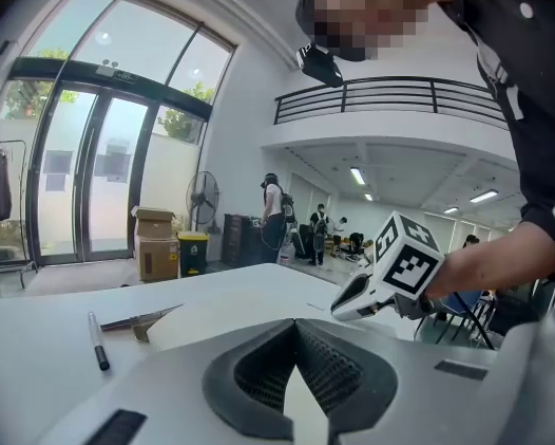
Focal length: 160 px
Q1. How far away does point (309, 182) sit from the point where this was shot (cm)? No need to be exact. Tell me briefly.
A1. Along the camera's viewing axis, point (309, 182) is 485 cm out.

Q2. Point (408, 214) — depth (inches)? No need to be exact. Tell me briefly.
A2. Point (408, 214) is at a depth of 172 in.

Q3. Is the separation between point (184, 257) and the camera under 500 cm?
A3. yes

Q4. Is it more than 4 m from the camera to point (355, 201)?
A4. yes

